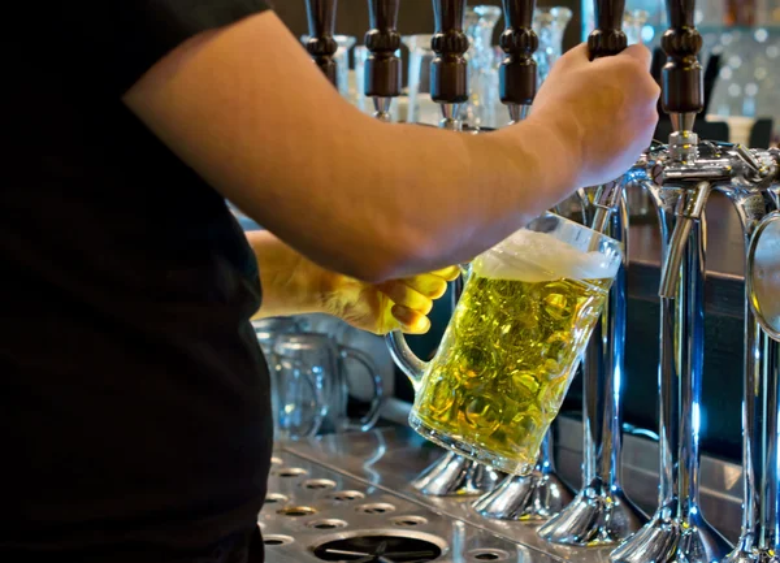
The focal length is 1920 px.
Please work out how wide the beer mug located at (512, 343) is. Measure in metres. 0.10
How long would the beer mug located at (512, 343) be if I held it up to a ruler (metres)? 0.19
